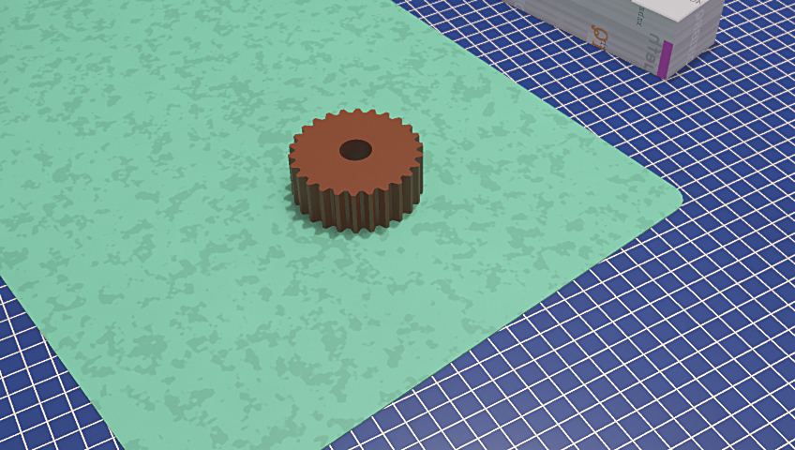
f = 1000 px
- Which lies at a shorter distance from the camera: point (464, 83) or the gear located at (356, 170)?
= gear located at (356, 170)
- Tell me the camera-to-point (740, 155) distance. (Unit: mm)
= 480
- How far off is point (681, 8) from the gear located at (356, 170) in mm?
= 194
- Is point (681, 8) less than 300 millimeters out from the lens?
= no
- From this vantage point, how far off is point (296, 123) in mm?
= 501
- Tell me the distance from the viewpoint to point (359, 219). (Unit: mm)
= 441
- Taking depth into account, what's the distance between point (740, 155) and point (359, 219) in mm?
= 188
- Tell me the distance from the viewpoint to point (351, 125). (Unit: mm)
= 462
